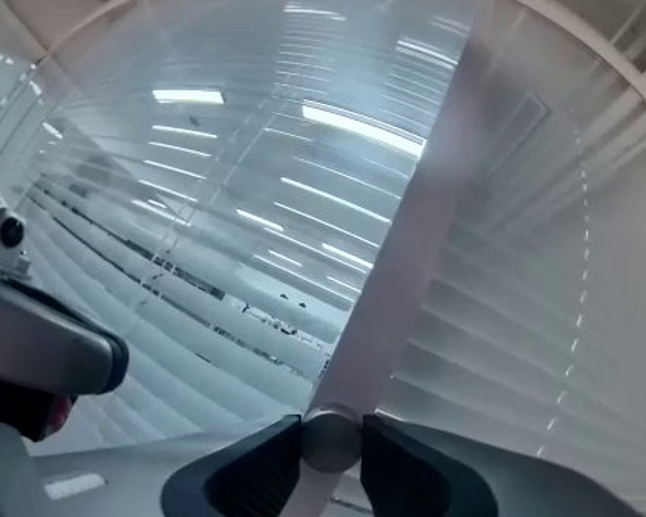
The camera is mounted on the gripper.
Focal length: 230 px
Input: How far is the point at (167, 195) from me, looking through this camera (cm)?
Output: It's about 19.5 centimetres away.
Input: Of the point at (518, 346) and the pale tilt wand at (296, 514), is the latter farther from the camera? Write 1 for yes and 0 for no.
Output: 0
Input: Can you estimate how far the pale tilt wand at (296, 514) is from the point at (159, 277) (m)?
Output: roughly 0.195 metres
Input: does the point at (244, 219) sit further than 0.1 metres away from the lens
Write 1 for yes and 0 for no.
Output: 1
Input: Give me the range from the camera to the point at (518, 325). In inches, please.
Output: The point at (518, 325) sits about 5.2 inches away.
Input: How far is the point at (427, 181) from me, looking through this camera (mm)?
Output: Close to 131 millimetres.
